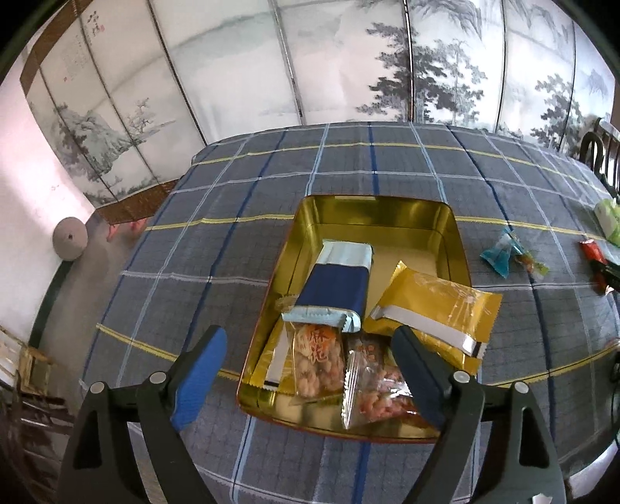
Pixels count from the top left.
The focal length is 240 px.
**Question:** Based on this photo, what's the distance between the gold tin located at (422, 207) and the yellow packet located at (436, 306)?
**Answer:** 136 mm.

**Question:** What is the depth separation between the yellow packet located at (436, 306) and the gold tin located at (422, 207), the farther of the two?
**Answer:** 90 mm.

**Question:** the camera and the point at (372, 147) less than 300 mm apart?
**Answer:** Nope.

